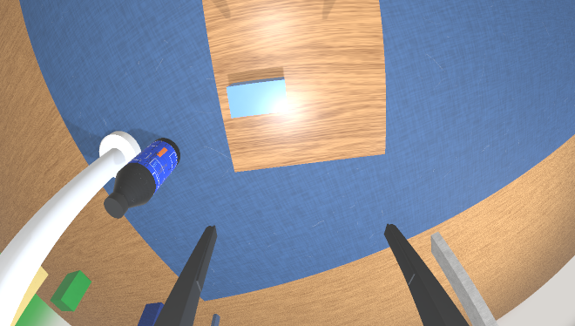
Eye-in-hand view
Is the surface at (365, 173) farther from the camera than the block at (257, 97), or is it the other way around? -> It would be the surface at (365, 173).
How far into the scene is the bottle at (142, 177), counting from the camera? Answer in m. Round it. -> The depth is 0.27 metres.
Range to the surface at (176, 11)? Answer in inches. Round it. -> About 11 inches.
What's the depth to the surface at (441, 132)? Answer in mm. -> Maybe 384 millimetres.
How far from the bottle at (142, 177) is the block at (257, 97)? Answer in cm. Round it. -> That's roughly 18 centimetres.
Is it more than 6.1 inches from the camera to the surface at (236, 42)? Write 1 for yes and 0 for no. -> 1
